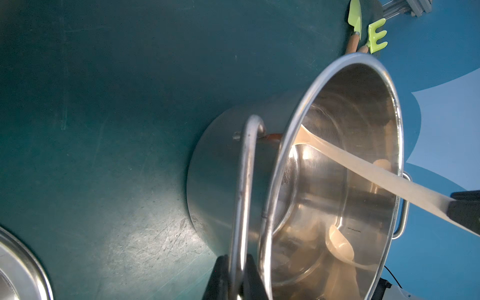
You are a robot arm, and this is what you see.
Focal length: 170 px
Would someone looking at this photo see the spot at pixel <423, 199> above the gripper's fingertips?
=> yes
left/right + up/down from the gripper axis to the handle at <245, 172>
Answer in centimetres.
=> right by 0.4 cm, then up by 4.4 cm
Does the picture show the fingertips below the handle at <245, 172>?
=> yes
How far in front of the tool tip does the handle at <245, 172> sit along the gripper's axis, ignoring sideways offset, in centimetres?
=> 0.7 cm
